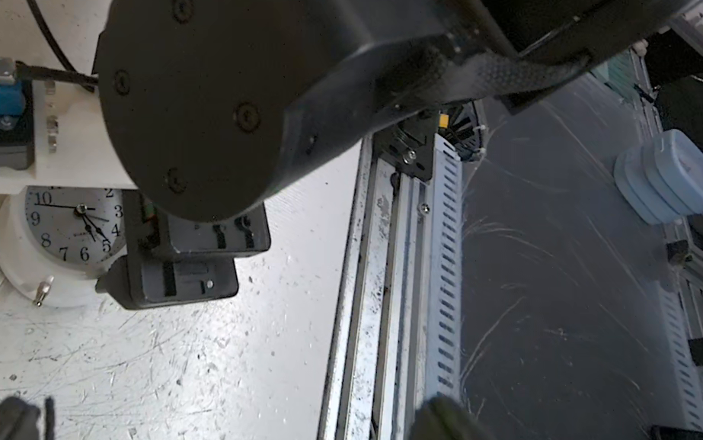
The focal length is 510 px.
How much larger is the depth of the point at (391,224) than that of the point at (362,397)? Answer: about 3.4 inches
The point at (223,270) or the point at (158,1): which one is nearer the camera? Answer: the point at (158,1)
Please report the distance between the lens and the point at (582,418). Answer: about 22.7 inches
